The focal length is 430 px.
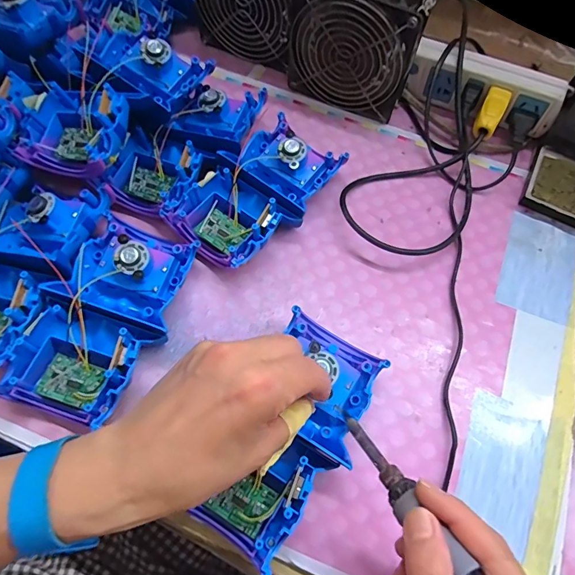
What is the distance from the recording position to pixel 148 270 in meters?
0.339

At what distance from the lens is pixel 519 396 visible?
33.5 cm

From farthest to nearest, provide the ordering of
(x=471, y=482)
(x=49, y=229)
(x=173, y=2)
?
(x=173, y=2)
(x=49, y=229)
(x=471, y=482)

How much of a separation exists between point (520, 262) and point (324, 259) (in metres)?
0.181

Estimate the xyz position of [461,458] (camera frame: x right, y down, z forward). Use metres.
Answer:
(0.129, 0.127, 0.313)

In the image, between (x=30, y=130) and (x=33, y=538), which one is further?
(x=30, y=130)

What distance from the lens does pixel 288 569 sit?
0.281 m

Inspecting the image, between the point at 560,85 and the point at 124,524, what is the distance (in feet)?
1.675

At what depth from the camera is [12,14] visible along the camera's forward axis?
0.401 meters

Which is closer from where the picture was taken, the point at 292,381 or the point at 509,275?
the point at 292,381

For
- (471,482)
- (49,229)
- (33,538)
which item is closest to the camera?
(33,538)

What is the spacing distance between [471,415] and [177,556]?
1.033 ft

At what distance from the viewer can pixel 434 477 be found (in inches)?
12.04

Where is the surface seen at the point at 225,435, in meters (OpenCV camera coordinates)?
(-0.029, 0.069, 0.201)

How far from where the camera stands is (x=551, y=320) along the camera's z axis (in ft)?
1.194

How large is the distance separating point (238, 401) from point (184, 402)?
0.028m

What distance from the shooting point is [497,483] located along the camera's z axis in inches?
12.02

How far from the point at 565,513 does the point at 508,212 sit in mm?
262

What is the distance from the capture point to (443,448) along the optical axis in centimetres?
31.4

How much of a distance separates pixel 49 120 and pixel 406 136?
339mm

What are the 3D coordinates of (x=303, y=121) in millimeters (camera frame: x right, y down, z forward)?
(17, -178, 459)

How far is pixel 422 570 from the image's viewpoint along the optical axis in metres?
0.197

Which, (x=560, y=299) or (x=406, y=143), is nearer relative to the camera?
(x=560, y=299)
